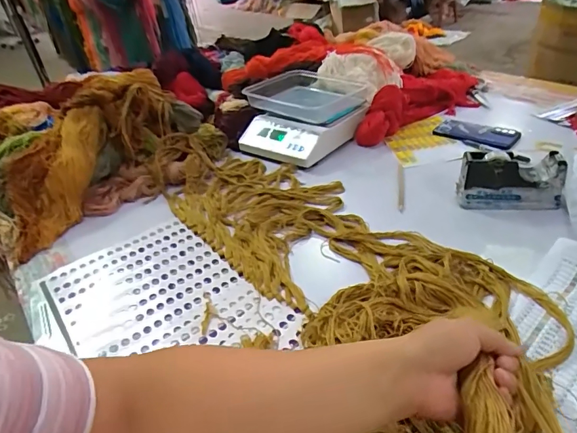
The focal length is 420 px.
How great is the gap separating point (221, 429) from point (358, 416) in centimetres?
10.2

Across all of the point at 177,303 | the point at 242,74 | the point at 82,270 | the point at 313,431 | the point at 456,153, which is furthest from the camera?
the point at 242,74

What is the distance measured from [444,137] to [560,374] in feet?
1.852

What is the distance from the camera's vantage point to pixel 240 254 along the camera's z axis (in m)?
0.616

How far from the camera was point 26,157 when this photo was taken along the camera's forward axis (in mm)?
747

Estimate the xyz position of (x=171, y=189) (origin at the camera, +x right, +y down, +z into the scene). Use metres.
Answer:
(-0.222, -0.051, 0.827)

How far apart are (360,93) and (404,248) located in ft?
1.267

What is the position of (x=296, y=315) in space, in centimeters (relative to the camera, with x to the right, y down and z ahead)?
(1.0, 12.1, 51.2)

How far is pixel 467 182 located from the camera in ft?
2.045

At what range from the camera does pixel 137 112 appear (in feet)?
2.638

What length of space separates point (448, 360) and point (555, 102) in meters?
0.819

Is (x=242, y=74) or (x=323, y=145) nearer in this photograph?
(x=323, y=145)

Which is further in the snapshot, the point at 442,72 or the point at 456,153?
the point at 442,72

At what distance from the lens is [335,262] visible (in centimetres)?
58.7

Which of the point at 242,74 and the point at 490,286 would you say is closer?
the point at 490,286

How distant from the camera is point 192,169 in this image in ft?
2.683

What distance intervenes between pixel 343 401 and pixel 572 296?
1.098 feet

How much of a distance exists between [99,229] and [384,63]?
0.711 meters

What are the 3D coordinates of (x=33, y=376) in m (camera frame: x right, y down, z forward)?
(-0.145, 0.091, 0.254)

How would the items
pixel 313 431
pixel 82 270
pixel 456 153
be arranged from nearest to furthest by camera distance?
1. pixel 313 431
2. pixel 82 270
3. pixel 456 153

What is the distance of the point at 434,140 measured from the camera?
33.80 inches

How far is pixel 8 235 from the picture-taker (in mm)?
715

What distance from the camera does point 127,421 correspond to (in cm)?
30.8
